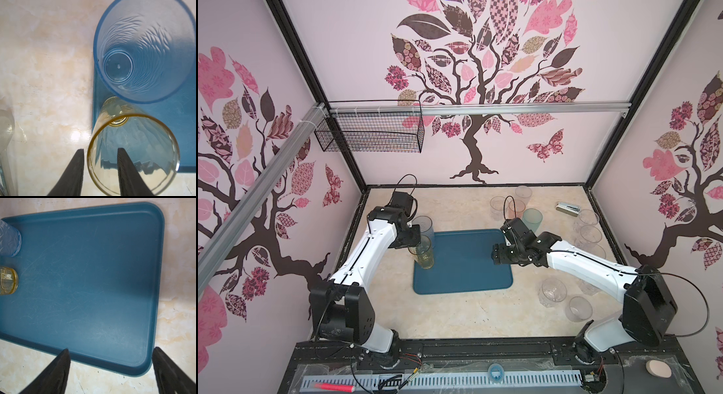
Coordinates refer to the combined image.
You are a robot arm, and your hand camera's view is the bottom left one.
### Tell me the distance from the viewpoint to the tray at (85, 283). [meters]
It's 0.216 m away.

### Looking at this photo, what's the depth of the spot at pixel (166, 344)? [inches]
Roughly 6.8 in from the viewpoint.

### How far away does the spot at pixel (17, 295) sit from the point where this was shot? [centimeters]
The depth is 28.4 cm.

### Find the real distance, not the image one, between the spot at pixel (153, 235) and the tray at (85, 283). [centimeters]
~14.2 cm

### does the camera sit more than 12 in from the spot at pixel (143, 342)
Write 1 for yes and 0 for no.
0

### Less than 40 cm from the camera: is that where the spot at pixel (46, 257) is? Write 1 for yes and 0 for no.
1

